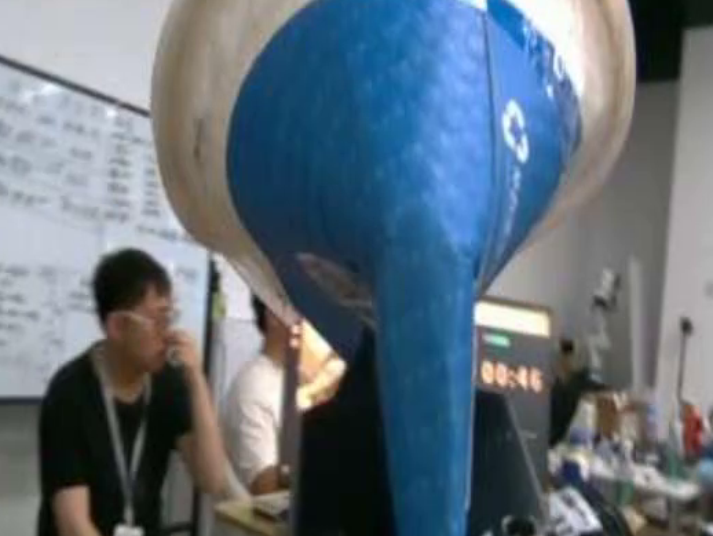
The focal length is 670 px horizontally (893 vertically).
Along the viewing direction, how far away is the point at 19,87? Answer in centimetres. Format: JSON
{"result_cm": 217}
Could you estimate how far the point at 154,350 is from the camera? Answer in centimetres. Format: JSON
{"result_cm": 168}
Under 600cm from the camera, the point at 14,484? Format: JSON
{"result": true}
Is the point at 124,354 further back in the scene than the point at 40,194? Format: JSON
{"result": false}
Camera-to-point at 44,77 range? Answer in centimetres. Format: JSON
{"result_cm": 223}
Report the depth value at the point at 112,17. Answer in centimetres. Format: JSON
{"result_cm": 250}
